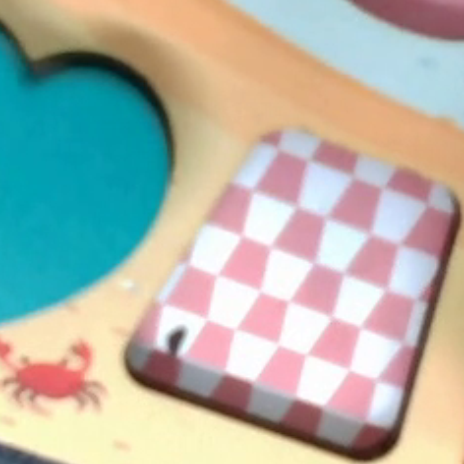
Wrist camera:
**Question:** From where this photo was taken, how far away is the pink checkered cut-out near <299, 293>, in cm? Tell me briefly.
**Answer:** Seen from the camera, the pink checkered cut-out near <299, 293> lies at a depth of 14.0cm.

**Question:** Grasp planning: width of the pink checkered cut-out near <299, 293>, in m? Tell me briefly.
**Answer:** The breadth of the pink checkered cut-out near <299, 293> is about 0.030m.

